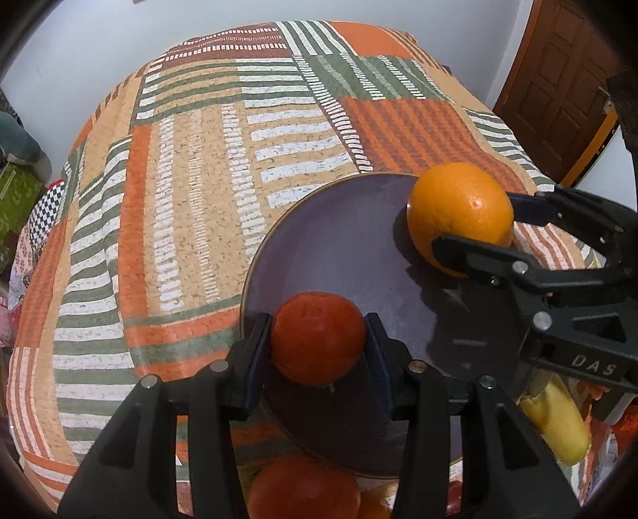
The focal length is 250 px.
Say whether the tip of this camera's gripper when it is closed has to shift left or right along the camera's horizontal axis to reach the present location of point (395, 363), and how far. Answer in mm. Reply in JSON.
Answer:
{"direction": "right", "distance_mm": 27}

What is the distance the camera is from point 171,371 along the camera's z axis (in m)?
0.114

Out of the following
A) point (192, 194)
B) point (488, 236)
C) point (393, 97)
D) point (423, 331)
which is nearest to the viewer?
point (488, 236)

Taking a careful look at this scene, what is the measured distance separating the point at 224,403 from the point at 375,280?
0.350 ft

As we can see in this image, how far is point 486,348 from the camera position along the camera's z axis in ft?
0.407

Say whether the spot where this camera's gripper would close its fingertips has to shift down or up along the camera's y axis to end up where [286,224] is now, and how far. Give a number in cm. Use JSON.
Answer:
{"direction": "up", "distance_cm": 5.5}

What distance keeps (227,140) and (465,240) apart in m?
0.196

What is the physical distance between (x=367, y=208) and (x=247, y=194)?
89mm

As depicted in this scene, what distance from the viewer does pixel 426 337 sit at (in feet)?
0.428

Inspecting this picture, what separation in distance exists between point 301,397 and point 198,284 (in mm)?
93

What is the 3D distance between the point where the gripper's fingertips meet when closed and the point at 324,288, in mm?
19

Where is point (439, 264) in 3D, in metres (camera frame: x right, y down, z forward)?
(0.067, 0.004, 0.127)

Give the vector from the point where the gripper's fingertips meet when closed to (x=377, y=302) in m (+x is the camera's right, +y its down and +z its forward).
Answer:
(0.033, -0.009, 0.007)

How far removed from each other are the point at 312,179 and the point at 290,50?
0.244 meters

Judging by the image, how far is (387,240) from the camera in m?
0.151

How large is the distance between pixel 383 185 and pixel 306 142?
8.4cm

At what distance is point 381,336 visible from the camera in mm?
95

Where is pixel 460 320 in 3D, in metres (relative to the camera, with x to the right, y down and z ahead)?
(0.089, 0.039, 0.133)

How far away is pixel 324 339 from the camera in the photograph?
91mm

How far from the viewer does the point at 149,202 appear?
15.4 cm

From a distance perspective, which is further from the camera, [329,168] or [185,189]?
[329,168]

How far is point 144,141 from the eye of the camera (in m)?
0.166

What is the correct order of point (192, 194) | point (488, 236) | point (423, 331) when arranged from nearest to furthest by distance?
1. point (488, 236)
2. point (423, 331)
3. point (192, 194)

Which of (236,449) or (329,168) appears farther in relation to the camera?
(329,168)

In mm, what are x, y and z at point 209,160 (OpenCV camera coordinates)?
(-91, -80, 176)

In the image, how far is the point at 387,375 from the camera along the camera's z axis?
7.4 centimetres
